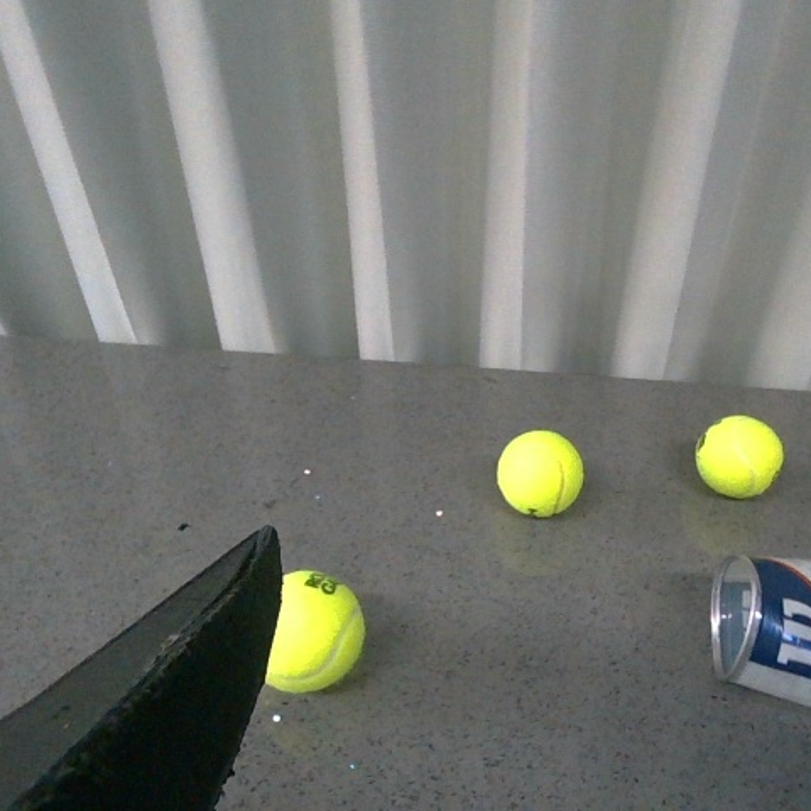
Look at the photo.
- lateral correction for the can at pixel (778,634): right
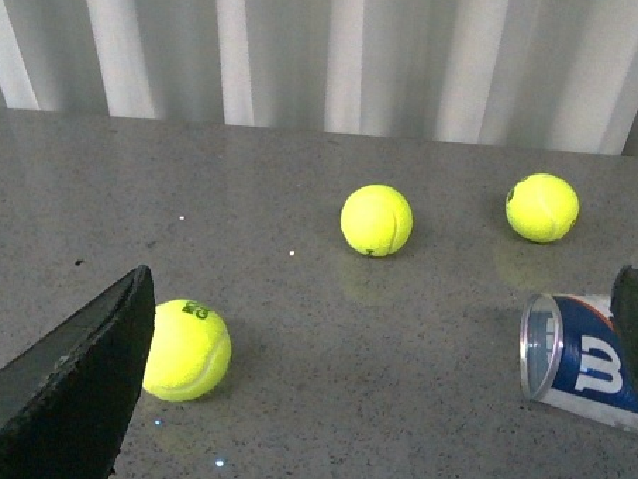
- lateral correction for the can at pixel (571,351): right
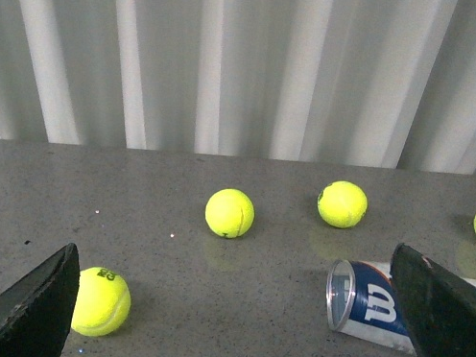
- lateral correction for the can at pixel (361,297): right
